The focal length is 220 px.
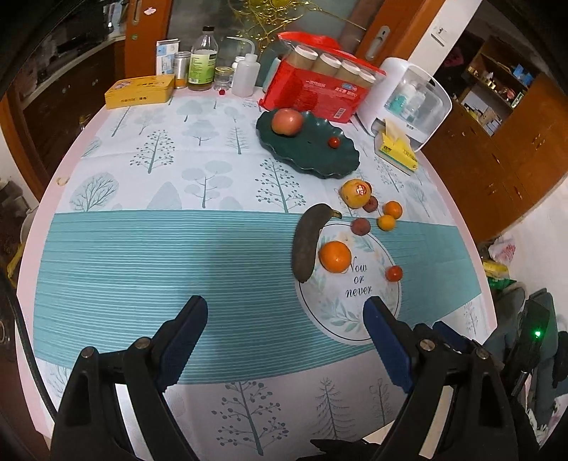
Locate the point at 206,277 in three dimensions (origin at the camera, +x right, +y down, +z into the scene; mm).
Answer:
(-94, 46, 257)

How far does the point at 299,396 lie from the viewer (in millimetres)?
215

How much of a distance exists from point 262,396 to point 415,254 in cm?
39.1

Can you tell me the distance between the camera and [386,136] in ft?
1.746

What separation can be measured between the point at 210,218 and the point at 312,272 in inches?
6.29

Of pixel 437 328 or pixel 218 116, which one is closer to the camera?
pixel 437 328

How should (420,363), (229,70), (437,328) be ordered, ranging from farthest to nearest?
(229,70) → (437,328) → (420,363)

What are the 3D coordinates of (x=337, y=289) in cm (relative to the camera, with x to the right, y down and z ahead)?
(7.9, 7.1, 30.3)

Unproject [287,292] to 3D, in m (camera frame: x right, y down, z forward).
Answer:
(0.006, 0.068, 0.280)

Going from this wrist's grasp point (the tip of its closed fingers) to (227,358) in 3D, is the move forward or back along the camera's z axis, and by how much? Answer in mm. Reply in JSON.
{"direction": "forward", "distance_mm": 86}

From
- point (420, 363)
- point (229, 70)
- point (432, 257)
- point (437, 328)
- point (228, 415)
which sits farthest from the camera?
point (229, 70)

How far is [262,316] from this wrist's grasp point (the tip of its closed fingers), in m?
0.139

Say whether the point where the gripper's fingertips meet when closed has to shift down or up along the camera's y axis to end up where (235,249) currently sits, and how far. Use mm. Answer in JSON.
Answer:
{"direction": "up", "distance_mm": 22}

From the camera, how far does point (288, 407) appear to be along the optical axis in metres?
0.204

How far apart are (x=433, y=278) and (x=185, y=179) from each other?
1.707 feet

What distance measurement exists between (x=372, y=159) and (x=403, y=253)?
28.6cm

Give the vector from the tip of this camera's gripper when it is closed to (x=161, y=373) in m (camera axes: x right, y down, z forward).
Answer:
(-0.045, 0.015, -0.070)

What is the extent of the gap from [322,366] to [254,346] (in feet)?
0.302

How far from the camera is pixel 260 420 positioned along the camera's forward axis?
188 millimetres

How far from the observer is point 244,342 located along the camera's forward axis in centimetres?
23.2

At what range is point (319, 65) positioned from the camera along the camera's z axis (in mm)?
388

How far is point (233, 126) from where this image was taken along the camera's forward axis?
0.420 m

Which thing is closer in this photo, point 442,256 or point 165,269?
point 165,269

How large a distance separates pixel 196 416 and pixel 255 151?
434 mm

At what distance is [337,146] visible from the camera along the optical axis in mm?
473

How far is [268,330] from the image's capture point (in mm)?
248
